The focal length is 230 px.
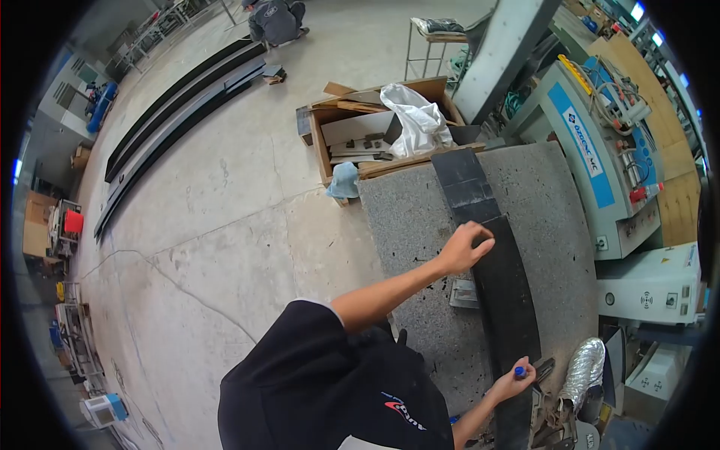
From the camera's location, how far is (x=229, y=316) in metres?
1.432

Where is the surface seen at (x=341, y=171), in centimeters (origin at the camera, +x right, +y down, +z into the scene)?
(-10.3, -26.3, 101.4)

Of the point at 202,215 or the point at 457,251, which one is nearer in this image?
the point at 457,251

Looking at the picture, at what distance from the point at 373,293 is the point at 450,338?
41.3 cm

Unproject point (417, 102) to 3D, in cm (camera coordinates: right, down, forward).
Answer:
(25.8, -61.4, 97.4)

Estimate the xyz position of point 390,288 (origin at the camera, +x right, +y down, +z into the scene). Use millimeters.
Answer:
(47, 106, 408)

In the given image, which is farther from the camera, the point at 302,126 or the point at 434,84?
the point at 302,126

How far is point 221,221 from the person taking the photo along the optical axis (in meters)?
1.570

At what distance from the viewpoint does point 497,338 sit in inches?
20.08

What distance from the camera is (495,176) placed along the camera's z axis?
686mm

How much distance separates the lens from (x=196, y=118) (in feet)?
6.062

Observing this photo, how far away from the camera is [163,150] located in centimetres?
198.4

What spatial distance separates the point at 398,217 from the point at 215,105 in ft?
7.888

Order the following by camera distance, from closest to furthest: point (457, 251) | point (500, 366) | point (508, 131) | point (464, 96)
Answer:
point (457, 251) < point (500, 366) < point (464, 96) < point (508, 131)

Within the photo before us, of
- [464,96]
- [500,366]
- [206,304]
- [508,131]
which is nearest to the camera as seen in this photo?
[500,366]

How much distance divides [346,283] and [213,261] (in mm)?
1094

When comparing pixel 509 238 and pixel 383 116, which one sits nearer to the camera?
pixel 509 238

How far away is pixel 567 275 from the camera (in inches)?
24.49

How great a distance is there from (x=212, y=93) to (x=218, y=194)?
1.140 meters

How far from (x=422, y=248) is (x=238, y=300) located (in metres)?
1.411

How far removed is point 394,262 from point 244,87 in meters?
2.335

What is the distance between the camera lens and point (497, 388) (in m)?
0.375

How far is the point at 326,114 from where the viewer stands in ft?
3.782
